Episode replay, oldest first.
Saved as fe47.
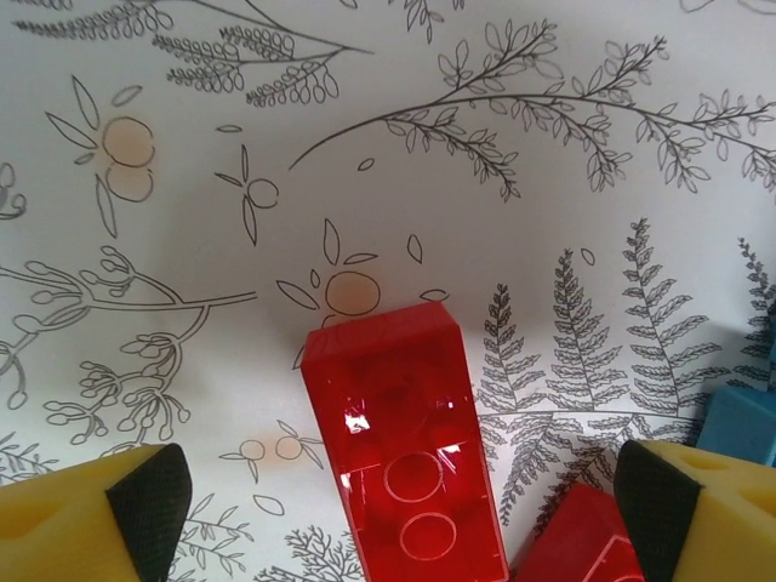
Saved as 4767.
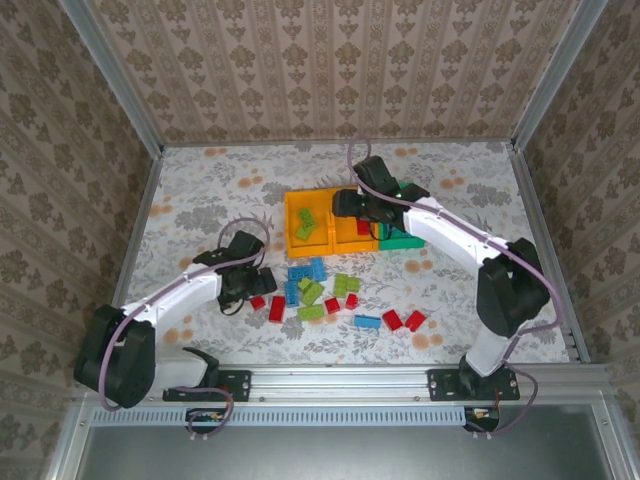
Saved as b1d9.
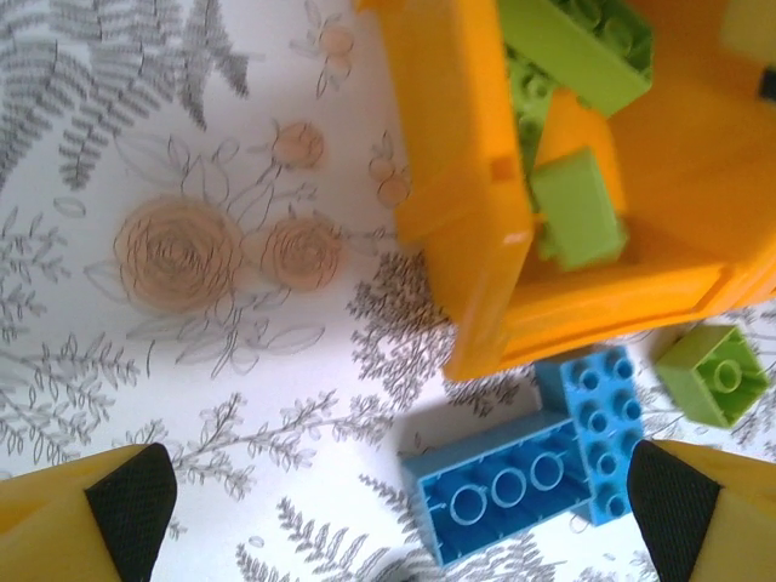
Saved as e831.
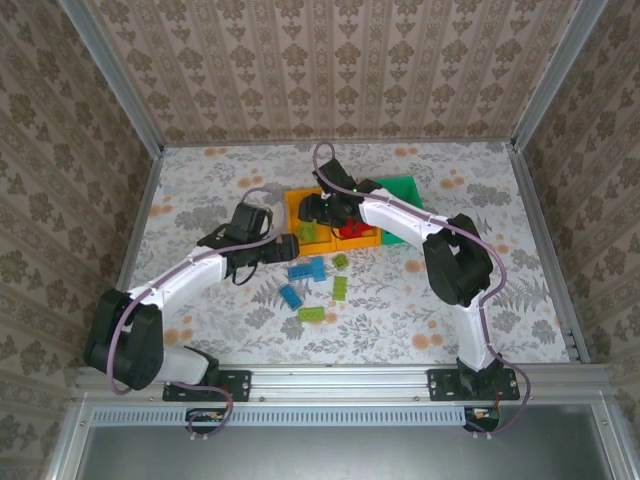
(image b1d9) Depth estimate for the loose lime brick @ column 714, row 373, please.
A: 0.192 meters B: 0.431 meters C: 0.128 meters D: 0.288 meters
A
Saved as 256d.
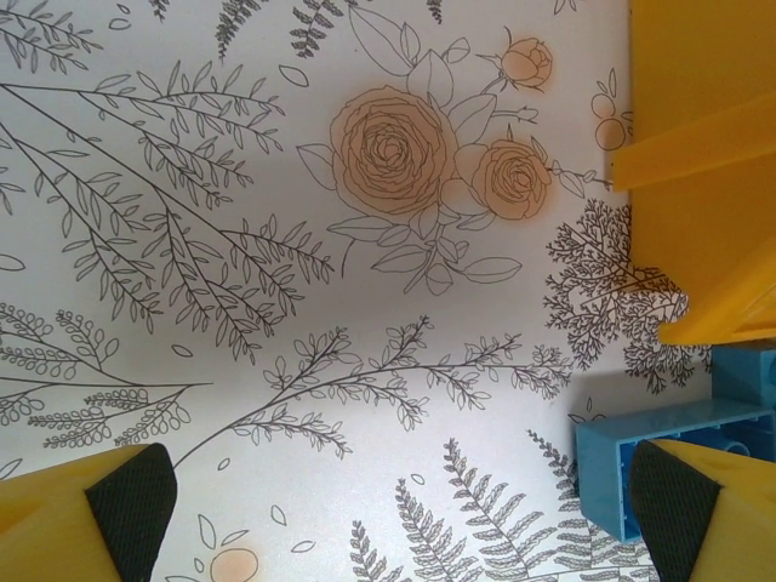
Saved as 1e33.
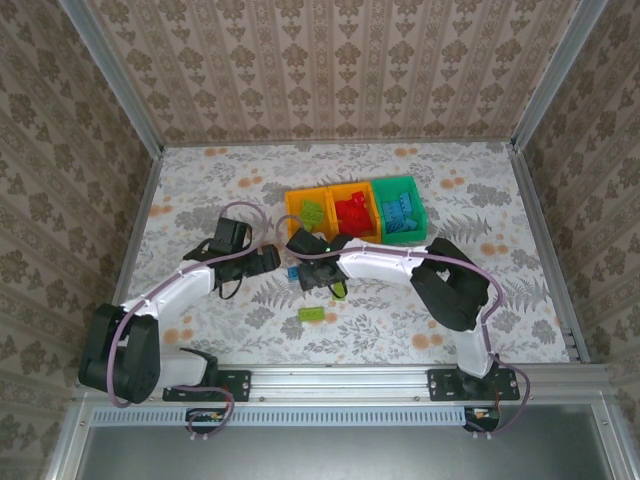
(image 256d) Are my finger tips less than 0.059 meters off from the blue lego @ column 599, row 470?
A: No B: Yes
A
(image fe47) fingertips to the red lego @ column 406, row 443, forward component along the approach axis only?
0.005 meters
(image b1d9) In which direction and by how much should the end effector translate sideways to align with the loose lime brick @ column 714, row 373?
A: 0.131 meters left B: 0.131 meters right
B
